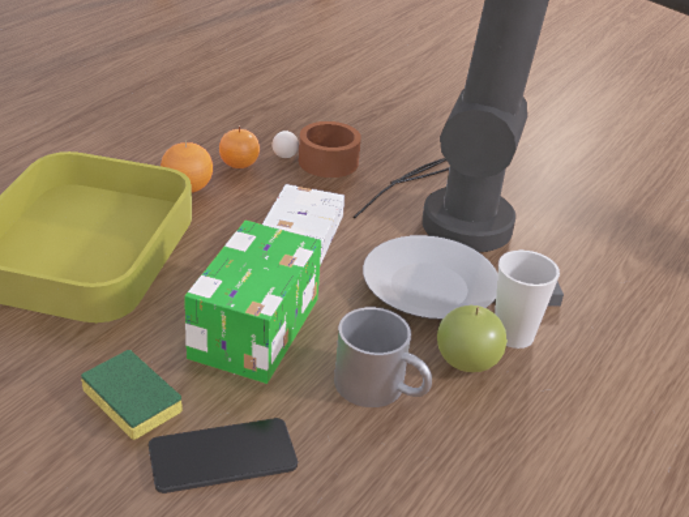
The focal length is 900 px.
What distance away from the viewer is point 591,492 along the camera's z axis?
94.3 cm

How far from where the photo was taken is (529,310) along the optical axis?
1.070 meters

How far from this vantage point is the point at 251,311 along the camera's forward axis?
983 mm

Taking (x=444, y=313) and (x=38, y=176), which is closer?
(x=444, y=313)

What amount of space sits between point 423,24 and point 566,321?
982 millimetres

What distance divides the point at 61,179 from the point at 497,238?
640 millimetres

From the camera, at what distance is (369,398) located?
100.6 cm

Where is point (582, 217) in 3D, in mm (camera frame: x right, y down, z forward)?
(351, -61, 1362)

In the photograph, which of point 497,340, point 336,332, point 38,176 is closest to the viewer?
point 497,340

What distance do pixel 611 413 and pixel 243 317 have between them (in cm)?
42.3

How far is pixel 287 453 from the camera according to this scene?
93.9 centimetres

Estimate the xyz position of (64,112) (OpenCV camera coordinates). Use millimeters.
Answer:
(-480, -249, 1517)

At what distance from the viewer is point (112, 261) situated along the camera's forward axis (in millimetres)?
1186

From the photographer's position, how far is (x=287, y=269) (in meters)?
1.048

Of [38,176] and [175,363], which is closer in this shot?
[175,363]

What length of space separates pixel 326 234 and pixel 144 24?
876mm

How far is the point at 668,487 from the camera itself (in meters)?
0.958

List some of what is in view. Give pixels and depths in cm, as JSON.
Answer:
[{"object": "mug", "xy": [375, 370], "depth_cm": 98.0}, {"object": "cup", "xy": [523, 298], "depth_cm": 105.8}, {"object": "sponge", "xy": [131, 393], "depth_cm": 96.7}]
